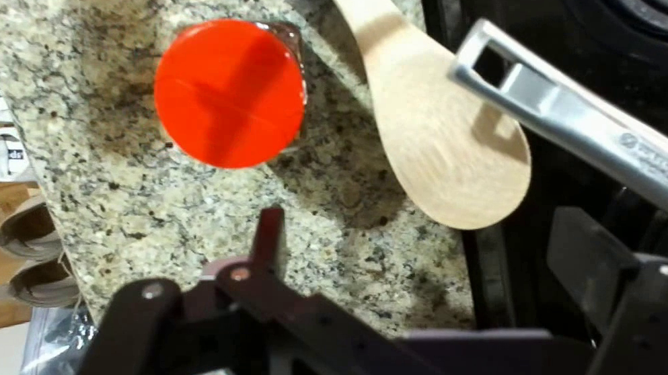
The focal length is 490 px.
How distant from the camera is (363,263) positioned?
1.189ft

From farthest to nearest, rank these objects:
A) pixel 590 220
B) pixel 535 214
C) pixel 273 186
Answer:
pixel 273 186
pixel 535 214
pixel 590 220

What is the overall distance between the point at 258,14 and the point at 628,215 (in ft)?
0.85

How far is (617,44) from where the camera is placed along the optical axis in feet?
0.90

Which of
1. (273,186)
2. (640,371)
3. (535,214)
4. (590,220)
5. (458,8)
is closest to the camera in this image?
(640,371)

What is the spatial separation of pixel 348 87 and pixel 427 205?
0.13 m

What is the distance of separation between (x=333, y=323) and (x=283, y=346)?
0.01 metres

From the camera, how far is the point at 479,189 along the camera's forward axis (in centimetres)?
23.4

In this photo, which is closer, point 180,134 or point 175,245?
point 180,134

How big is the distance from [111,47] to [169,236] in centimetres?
13.2

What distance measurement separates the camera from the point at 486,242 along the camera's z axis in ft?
1.03

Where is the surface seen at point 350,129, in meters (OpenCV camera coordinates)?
(0.011, -0.040, 0.336)

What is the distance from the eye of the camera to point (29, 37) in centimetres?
30.7

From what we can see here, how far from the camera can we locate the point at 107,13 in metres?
0.31

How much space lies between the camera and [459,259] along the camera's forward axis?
36.6 cm

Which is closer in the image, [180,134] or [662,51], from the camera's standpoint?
[180,134]

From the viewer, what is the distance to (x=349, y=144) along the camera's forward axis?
0.34m

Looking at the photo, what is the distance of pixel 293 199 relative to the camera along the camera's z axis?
346 mm

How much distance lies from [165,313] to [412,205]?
10.58 inches

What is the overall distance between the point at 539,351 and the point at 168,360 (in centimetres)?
7.4

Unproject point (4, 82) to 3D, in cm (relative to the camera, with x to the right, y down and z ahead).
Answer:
(-21.1, -6.7, 31.4)

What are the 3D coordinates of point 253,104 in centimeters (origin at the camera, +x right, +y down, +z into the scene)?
(-3.0, -3.1, 18.3)
